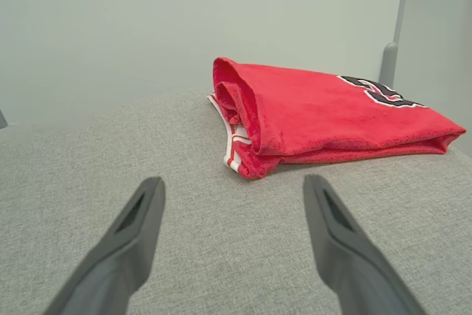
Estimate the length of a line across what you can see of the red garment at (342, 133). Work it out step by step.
Actual size: about 21.5 cm
Edges: (221, 116), (446, 149)
Apparent size = sqrt((446 - 221)^2 + (149 - 116)^2) = 227 px
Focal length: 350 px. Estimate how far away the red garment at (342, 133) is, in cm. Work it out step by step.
Depth = focal length * actual size / apparent size = 350 * 21.5 / 227 = 33.1 cm
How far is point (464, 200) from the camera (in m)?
0.261
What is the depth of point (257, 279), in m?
0.214
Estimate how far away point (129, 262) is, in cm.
8.0
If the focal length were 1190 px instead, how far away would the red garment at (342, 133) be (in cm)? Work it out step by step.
Depth = focal length * actual size / apparent size = 1190 * 21.5 / 227 = 112.7 cm
